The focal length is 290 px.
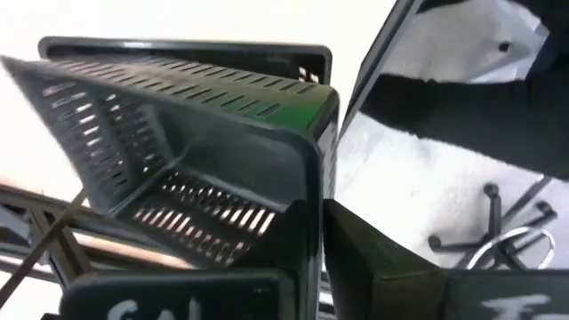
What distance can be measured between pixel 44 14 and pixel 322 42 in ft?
0.71

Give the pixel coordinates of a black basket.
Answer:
(204, 152)

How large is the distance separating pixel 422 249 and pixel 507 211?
461mm

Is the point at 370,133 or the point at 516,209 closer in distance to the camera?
the point at 370,133

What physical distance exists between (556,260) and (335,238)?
2.21 m

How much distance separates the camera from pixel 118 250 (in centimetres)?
33.7

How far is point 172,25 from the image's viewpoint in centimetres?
22.9

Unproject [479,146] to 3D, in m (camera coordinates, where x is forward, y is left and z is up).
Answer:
(0.664, -0.448, 0.039)

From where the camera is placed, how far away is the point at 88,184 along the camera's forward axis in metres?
0.17

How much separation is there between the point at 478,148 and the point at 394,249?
740mm

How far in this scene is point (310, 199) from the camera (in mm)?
93

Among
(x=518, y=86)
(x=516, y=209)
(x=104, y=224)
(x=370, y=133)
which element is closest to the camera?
(x=104, y=224)

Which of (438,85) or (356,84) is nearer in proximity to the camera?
(356,84)

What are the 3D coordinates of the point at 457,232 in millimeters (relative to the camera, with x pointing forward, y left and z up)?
(1500, -895, -365)

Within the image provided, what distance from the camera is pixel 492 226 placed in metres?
1.44

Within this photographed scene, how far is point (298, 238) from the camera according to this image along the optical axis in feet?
0.24

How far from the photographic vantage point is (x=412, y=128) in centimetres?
77.3

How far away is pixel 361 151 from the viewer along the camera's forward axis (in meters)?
1.24
